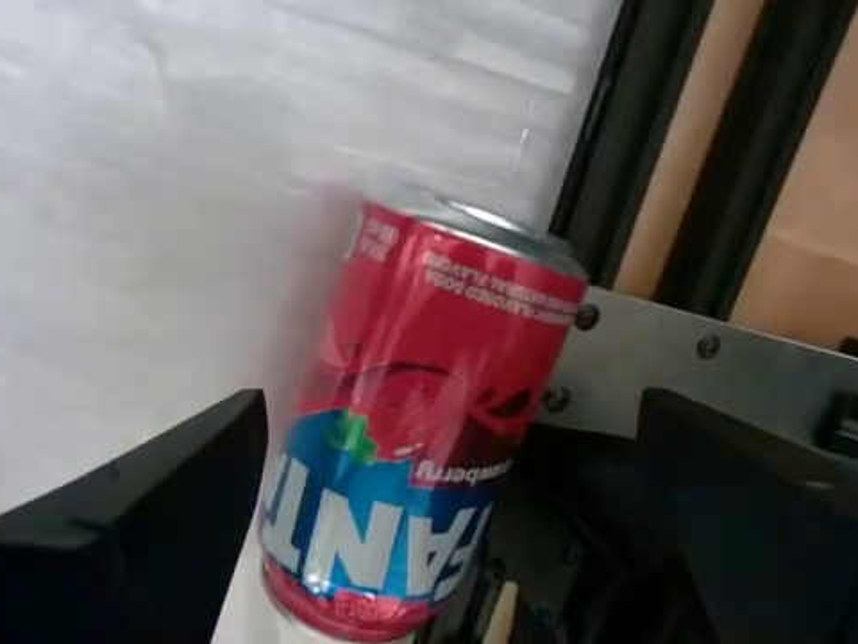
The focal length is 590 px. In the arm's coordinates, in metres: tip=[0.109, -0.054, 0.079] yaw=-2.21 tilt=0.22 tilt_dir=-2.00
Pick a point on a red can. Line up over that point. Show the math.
Red can: pixel (424, 412)
Spot straight below the gripper: (427, 373)
Offset right in the image: about -0.001 m
Offset up in the image: about -0.009 m
Image right, in the arm's axes = (cos(yaw), sin(yaw)) = (cos(-2.21), sin(-2.21)) = (-0.597, -0.803)
Image up, in the arm's axes = (-sin(yaw), cos(yaw)) = (0.803, -0.597)
Move = offset right * image right + offset up * image up = -0.001 * (-0.597, -0.803) + (-0.009) * (0.803, -0.597) = (-0.007, 0.006) m
New position = tip + move = (0.109, -0.054) + (-0.007, 0.006) = (0.102, -0.048) m
Length of the move = sqrt((-0.007)^2 + 0.006^2) = 0.009 m
Already lined up (within 0.02 m)? 0.009 < 0.02, so yes
